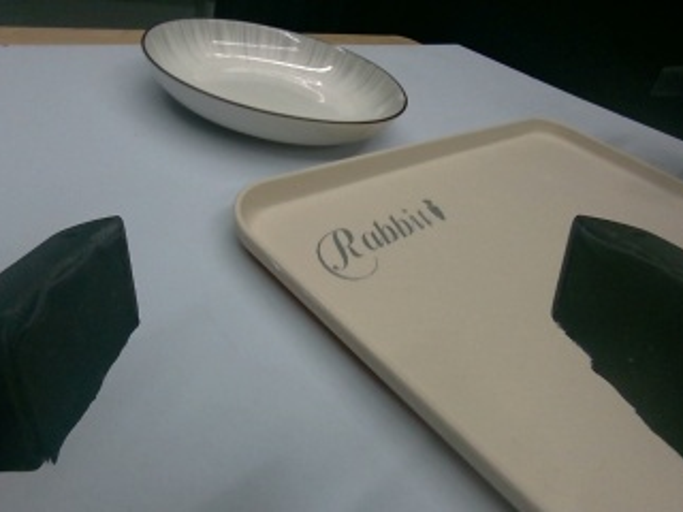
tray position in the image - (502,310)
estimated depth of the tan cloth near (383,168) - not in view
